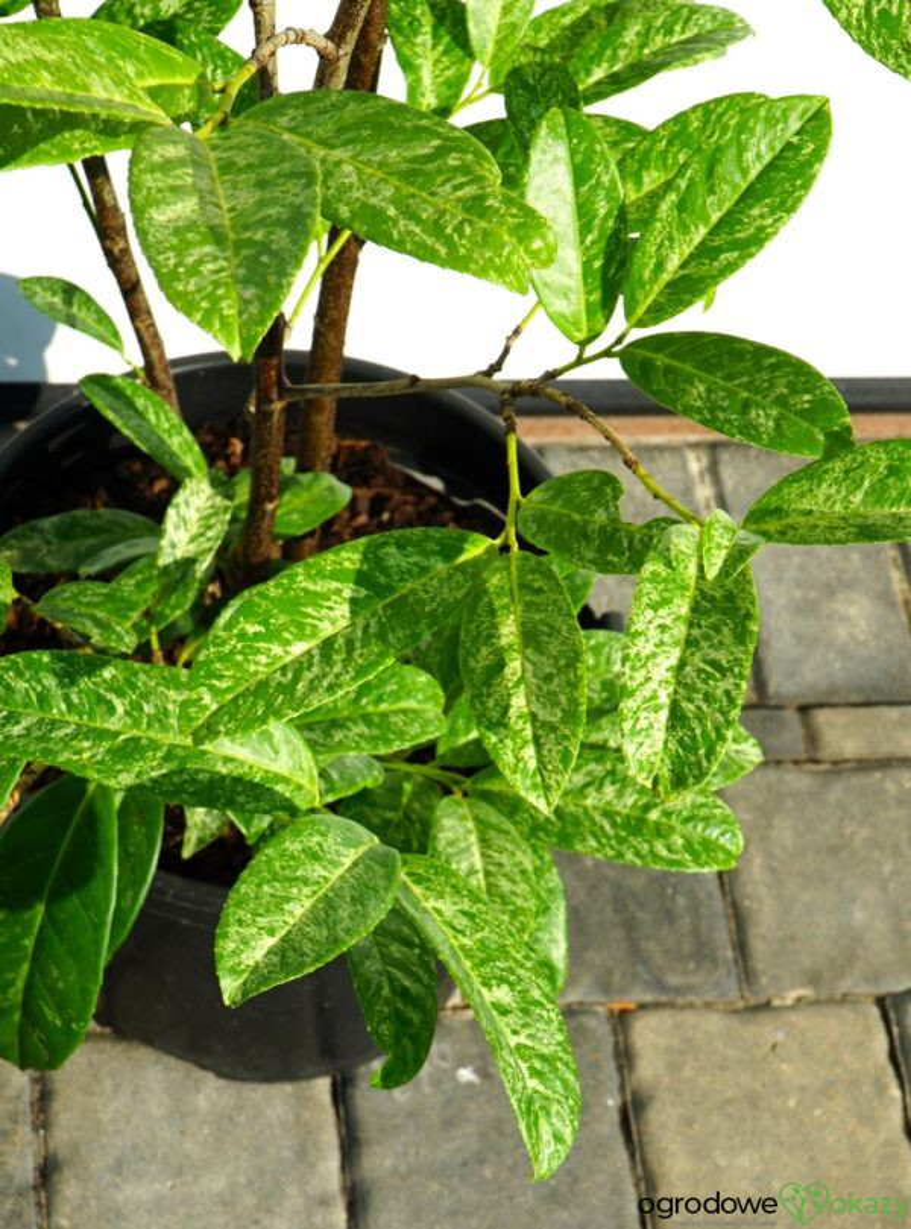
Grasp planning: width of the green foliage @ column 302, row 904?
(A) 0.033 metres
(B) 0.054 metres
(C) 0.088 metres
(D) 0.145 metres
(B) 0.054 metres
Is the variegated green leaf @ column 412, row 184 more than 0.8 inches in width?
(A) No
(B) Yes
(B) Yes
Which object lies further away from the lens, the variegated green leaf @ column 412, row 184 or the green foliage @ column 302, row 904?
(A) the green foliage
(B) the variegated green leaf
(A) the green foliage
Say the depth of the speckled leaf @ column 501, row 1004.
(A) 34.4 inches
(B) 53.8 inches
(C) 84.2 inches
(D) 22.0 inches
(A) 34.4 inches
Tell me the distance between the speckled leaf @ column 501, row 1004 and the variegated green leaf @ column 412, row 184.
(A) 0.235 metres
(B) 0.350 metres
(B) 0.350 metres
